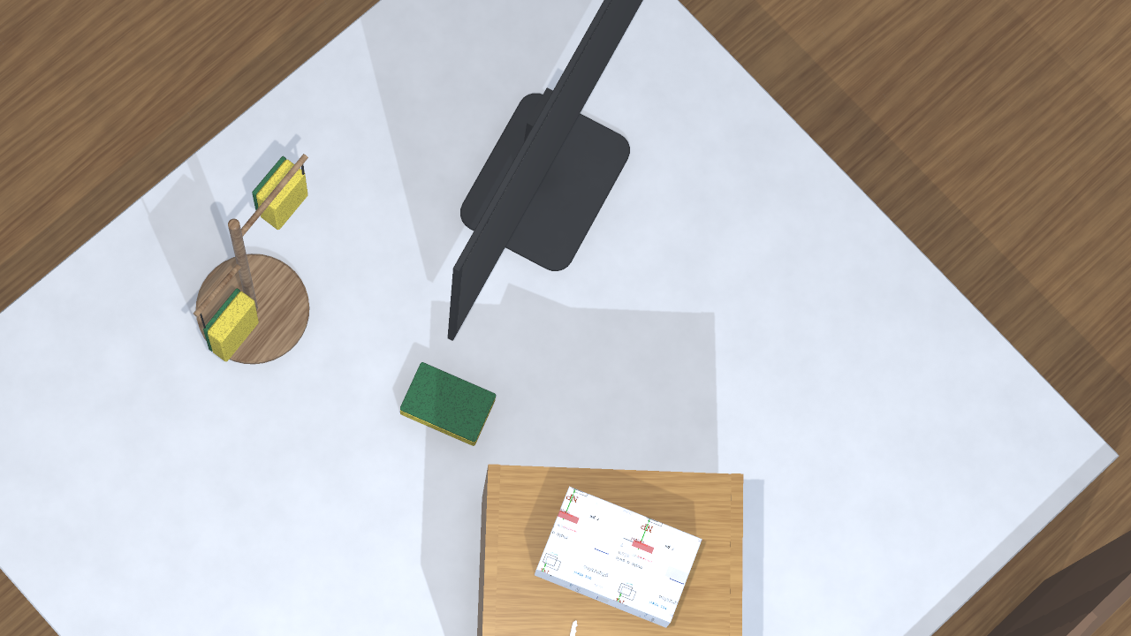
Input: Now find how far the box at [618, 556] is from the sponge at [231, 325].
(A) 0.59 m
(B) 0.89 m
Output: A
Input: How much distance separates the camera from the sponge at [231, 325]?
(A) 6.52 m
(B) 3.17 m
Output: B
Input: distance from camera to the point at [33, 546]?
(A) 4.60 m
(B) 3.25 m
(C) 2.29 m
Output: B
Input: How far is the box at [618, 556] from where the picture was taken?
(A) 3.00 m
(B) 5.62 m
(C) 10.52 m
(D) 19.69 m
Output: A
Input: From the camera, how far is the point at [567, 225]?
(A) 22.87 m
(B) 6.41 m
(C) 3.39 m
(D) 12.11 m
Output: C
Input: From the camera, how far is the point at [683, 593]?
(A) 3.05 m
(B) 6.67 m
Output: A
